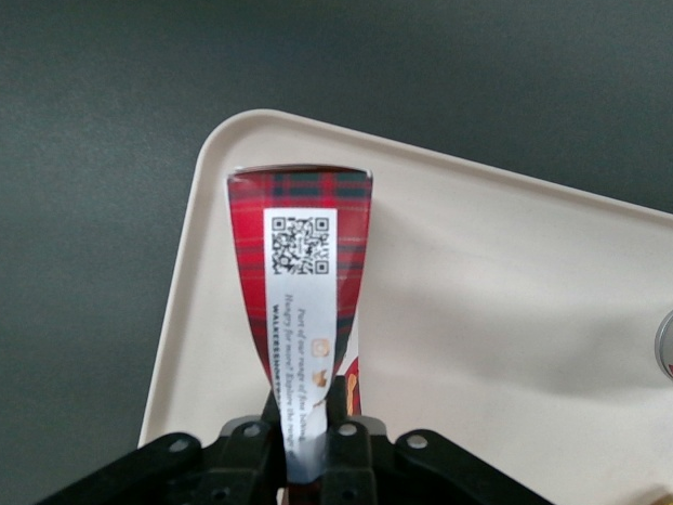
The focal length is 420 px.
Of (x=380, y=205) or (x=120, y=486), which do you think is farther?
(x=380, y=205)

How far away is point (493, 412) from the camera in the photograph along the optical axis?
24.3 centimetres

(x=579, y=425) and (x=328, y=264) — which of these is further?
(x=579, y=425)

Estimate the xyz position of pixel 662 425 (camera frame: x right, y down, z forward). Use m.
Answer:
(0.202, 0.107, 0.257)

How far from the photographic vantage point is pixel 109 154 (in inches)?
8.50

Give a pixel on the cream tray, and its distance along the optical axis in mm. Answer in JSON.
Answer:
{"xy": [475, 274], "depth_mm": 237}

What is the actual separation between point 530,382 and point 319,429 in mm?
176

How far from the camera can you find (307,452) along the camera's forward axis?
118 mm

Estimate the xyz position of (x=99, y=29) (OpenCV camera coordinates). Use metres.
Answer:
(-0.119, -0.112, 0.212)

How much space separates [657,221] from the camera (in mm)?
245

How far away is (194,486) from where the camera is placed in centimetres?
10.3

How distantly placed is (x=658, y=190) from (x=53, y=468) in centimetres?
37.5

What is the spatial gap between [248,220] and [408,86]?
0.15 m

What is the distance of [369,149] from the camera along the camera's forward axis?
0.738 ft

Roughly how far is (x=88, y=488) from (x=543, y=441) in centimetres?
24.5

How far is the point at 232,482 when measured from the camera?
8.8cm

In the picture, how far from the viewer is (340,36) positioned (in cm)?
22.3

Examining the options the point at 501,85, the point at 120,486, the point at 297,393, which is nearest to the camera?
the point at 120,486

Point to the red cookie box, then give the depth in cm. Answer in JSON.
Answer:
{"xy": [301, 247], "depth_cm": 11.3}
